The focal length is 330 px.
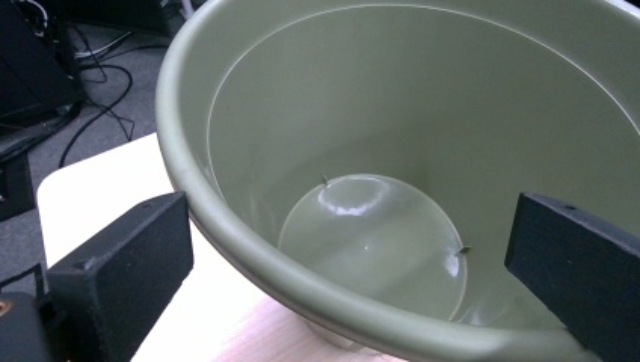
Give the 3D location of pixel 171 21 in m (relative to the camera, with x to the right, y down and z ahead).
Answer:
(-0.800, -0.858, 1.749)

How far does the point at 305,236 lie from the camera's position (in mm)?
214

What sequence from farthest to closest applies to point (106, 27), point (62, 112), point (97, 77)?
point (106, 27) > point (97, 77) > point (62, 112)

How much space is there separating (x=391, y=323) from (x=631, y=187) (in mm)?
144

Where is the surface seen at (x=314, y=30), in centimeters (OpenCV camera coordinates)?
(-0.3, -8.8, 19.0)

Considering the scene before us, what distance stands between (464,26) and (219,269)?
25.8 centimetres

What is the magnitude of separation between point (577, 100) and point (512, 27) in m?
0.053

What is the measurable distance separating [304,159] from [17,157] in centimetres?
154.3

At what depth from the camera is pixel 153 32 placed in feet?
4.841

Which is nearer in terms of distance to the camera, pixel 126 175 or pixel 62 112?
pixel 126 175

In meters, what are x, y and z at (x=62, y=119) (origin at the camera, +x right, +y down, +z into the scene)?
(-1.032, -0.247, 1.302)

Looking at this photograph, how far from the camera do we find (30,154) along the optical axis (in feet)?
4.094

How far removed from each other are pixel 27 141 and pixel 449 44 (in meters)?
1.573

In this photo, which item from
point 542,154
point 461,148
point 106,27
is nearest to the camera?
point 542,154

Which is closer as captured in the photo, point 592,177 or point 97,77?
point 592,177

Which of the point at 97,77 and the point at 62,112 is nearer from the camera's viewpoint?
the point at 62,112

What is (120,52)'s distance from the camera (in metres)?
1.611

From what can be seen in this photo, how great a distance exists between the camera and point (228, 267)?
0.935 feet

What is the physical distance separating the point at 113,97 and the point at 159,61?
0.287m

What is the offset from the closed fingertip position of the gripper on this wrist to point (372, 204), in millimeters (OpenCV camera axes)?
(26, 8, 112)

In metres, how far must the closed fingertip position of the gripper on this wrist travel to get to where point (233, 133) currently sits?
0.085

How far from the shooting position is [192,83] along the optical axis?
0.443 feet

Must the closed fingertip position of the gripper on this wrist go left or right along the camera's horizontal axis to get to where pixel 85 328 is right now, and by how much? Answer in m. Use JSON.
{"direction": "left", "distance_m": 0.049}

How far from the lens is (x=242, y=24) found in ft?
0.545

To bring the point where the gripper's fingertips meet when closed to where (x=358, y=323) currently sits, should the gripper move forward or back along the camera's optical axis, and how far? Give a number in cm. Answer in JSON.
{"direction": "back", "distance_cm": 3.9}

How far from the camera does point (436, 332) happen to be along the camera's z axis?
0.073 meters

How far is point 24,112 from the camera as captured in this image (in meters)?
1.163
